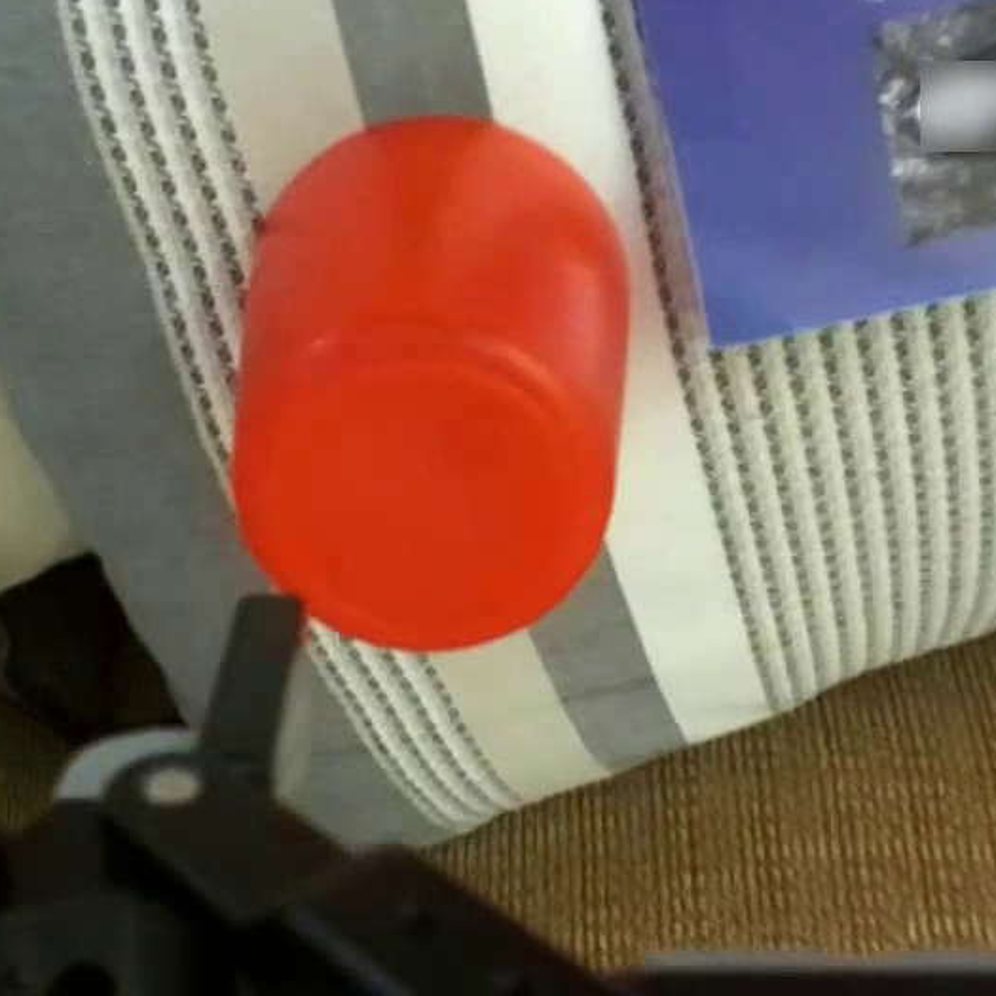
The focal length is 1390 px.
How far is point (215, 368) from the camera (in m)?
0.285
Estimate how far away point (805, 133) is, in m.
0.253
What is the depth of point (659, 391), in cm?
28.1
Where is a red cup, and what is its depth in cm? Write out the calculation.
Position in the image: (441, 279)
Edges: (243, 366), (620, 402)
Apparent size = √((620 - 243)² + (402 - 366)²) = 379 px
Physical size ≈ 5.7 cm
Depth = focal length × physical size / apparent size = 1390 × 5.7 / 379 = 20.9 cm
